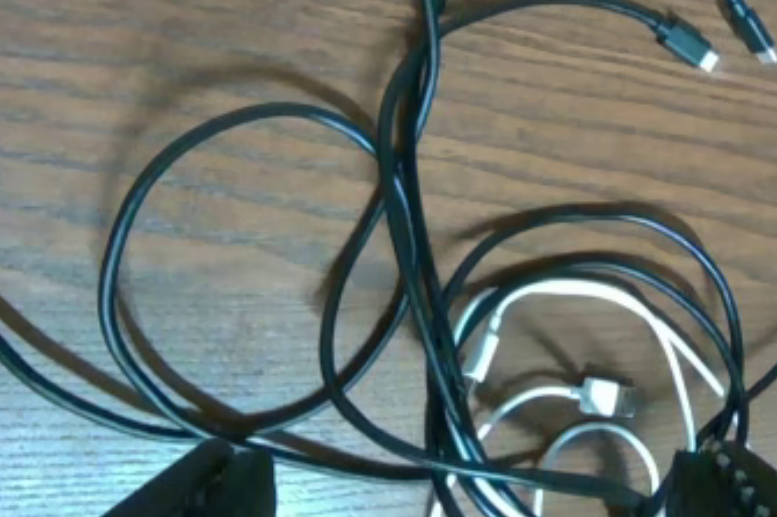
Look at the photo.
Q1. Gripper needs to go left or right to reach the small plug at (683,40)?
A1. right

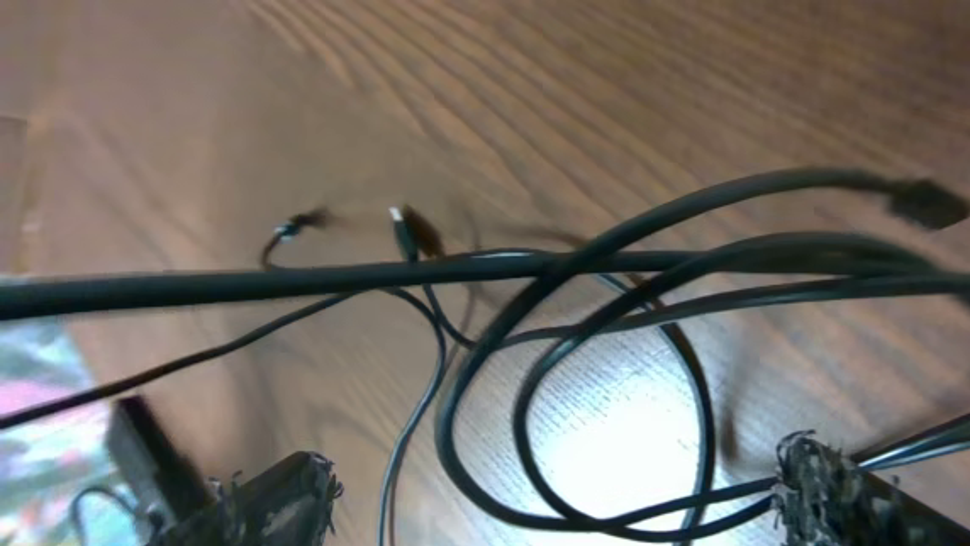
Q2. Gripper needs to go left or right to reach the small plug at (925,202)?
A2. right

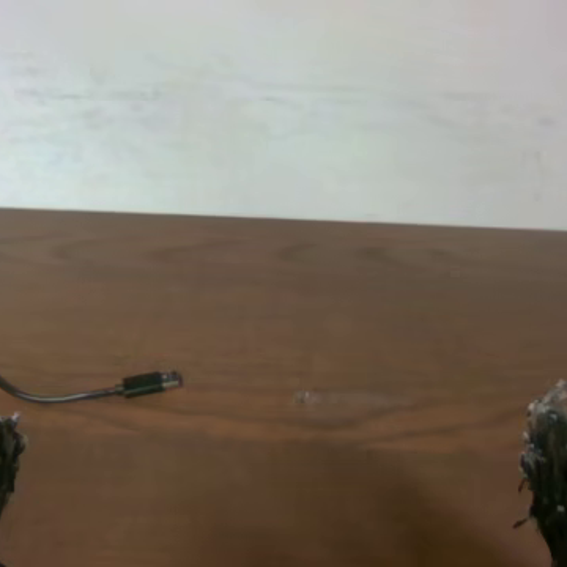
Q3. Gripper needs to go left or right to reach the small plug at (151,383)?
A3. left

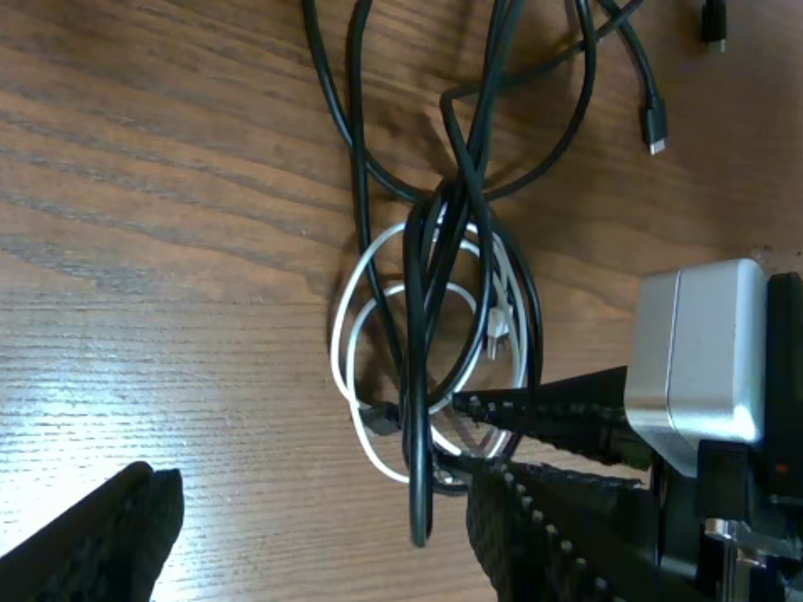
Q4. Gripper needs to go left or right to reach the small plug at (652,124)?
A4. right

